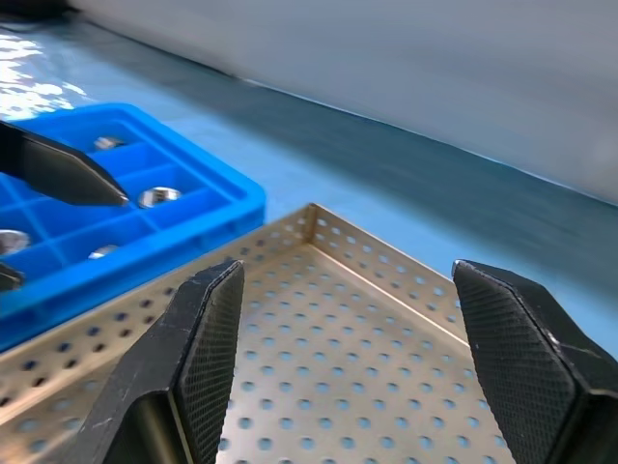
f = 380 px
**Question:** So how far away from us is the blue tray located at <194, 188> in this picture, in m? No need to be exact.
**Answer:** 0.31 meters

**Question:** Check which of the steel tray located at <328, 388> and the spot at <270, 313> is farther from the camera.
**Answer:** The spot at <270, 313>

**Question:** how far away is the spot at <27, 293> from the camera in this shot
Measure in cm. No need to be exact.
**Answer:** 18 centimeters

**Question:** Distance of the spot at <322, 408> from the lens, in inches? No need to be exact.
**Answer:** 8 inches

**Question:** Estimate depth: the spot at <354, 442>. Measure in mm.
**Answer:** 198 millimeters

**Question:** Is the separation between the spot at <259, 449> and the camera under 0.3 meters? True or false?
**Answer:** True

